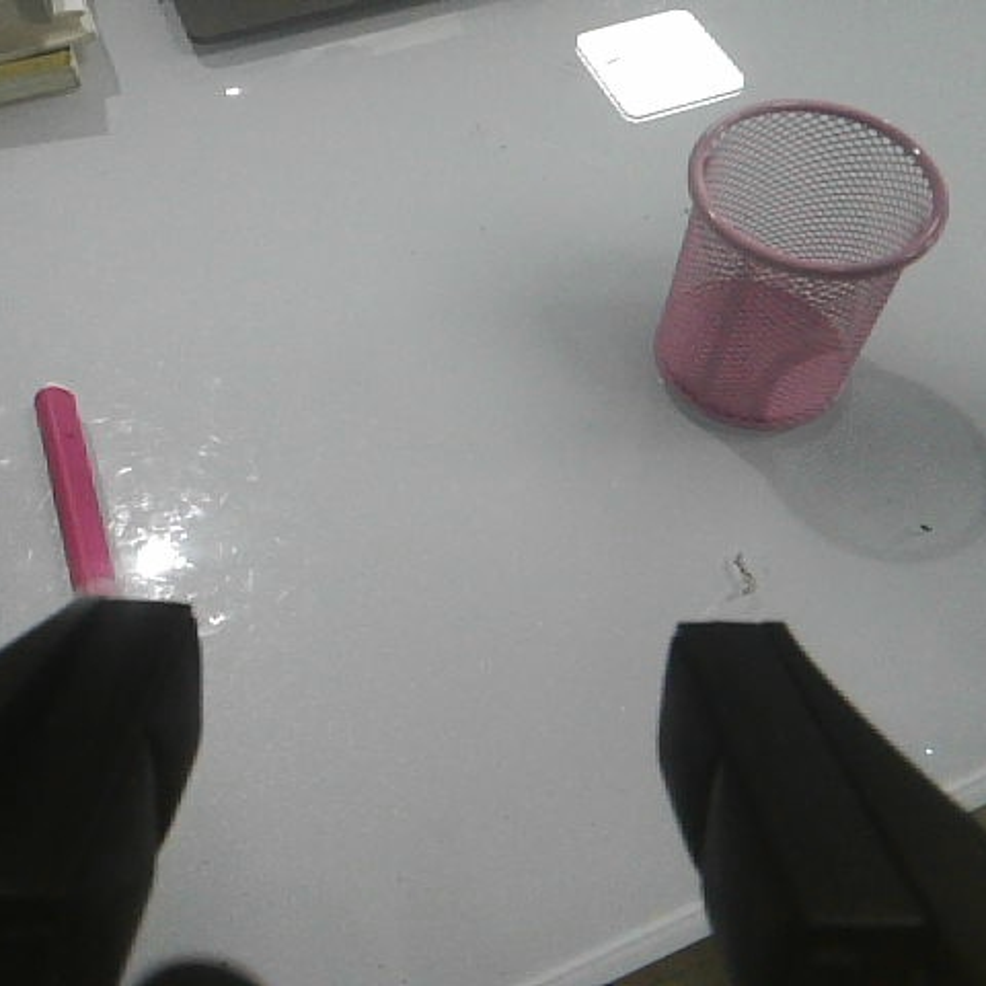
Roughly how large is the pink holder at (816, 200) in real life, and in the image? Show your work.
Real size ≈ 12.5 cm
Opposite edges: (686, 397), (866, 113)
Size in the image = √((866 − 686)² + (397 − 113)²) = 336 px
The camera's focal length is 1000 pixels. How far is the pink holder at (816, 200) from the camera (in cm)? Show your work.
Distance = focal length × real size / size in the image = 1000 × 12.5 / 336 = 37.2 cm
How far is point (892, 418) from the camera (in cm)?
42.2
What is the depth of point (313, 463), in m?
0.410
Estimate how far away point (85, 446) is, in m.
0.402
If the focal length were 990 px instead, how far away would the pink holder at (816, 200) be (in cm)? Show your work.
Distance = focal length × real size / size in the image = 990 × 12.5 / 336 = 36.8 cm
